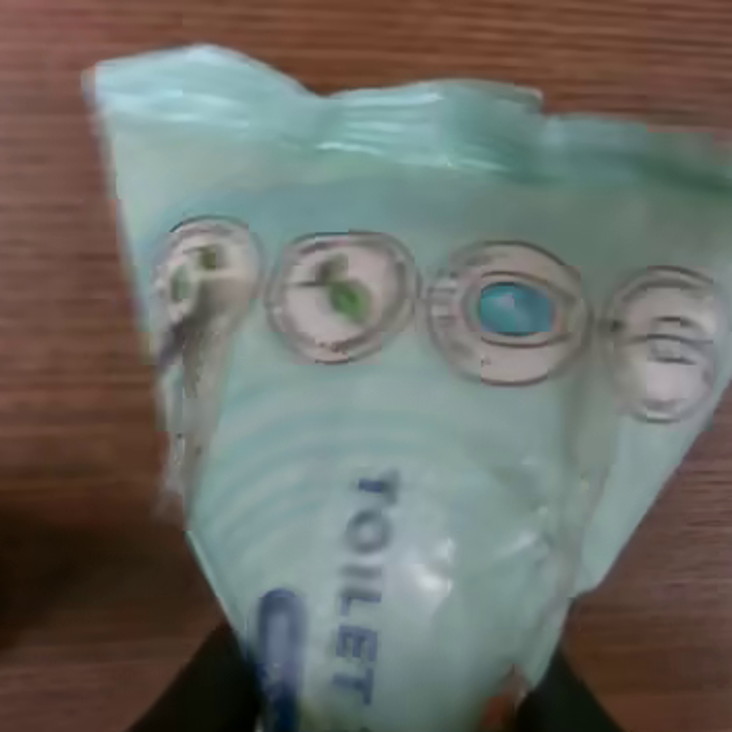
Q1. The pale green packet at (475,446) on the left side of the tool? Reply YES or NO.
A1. NO

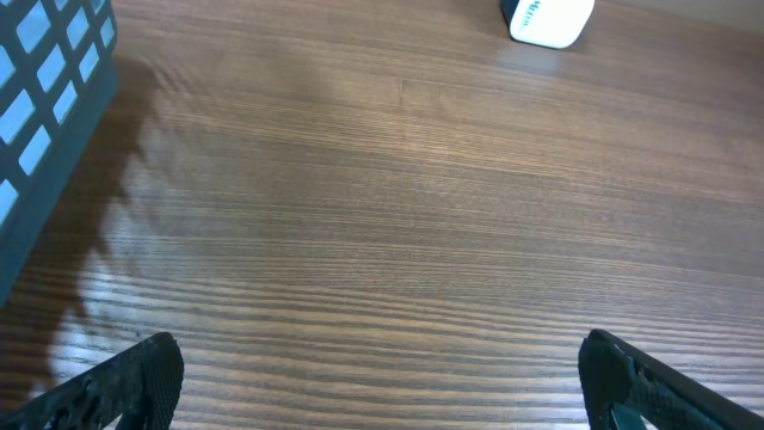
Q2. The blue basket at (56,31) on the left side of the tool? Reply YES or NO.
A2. YES

